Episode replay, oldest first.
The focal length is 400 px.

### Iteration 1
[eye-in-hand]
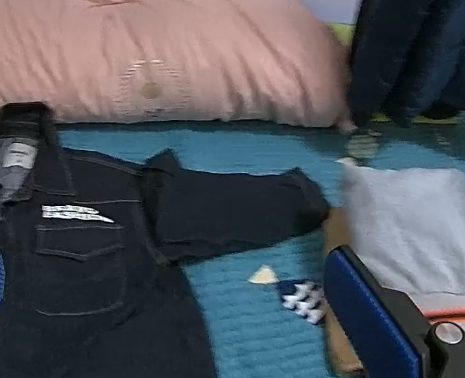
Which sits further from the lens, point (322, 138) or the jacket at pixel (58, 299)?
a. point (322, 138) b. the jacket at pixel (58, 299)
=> a.
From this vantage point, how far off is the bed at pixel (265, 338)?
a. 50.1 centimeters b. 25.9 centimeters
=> a.

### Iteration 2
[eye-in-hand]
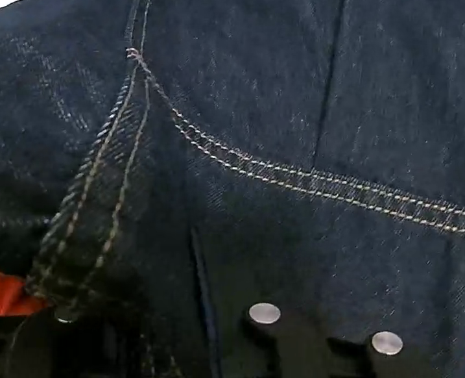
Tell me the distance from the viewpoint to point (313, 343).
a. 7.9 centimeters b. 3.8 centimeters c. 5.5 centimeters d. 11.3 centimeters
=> a.
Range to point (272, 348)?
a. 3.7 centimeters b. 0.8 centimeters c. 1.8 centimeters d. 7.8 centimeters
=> d.
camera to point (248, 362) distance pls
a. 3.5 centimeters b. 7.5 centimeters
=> b.
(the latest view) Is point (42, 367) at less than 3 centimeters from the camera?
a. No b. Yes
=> a.
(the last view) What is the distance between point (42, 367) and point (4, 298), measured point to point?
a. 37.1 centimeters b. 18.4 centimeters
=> a.

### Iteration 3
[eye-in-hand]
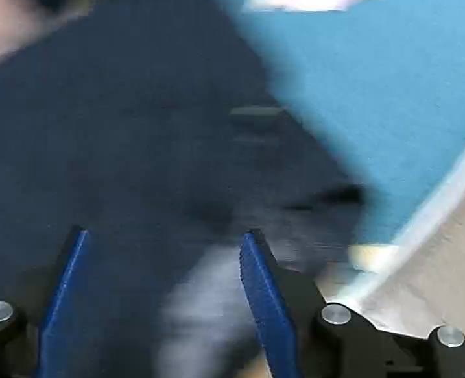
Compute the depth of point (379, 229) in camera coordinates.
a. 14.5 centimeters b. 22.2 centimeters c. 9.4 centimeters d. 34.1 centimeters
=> d.
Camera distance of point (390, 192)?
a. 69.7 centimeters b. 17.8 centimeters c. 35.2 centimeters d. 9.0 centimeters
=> c.
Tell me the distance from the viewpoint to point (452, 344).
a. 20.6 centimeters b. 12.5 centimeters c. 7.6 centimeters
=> c.
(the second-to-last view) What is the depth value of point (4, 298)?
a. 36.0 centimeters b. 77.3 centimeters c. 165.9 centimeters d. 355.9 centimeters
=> a.
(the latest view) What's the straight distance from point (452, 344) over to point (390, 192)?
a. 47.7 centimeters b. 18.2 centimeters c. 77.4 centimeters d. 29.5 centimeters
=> d.
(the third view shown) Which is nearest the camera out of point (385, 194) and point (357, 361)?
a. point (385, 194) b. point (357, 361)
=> b.
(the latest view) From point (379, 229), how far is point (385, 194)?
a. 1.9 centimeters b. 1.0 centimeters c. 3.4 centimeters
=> c.
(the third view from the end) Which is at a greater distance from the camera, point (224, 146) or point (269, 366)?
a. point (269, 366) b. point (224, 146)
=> b.
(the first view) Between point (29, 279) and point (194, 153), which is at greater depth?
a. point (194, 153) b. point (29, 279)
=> a.
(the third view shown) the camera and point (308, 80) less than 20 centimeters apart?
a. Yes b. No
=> b.
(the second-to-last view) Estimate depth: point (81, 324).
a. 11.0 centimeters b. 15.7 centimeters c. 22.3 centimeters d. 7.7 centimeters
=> d.
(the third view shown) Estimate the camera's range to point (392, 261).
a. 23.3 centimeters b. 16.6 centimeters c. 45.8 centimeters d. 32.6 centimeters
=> d.
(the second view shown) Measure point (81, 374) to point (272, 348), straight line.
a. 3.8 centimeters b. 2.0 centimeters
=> a.
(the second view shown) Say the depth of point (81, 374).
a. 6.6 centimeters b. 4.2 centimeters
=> a.
